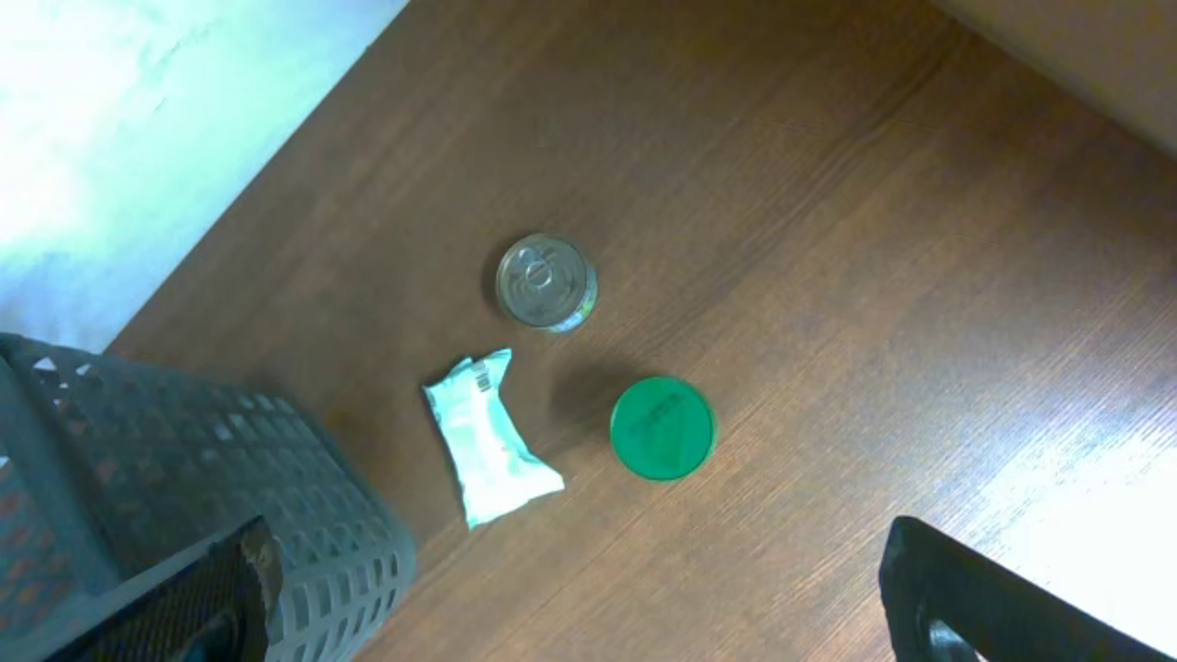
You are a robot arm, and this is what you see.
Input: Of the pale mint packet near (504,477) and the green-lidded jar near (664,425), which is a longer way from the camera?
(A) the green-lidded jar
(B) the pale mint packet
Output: B
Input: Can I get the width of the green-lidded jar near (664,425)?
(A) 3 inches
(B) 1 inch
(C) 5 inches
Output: A
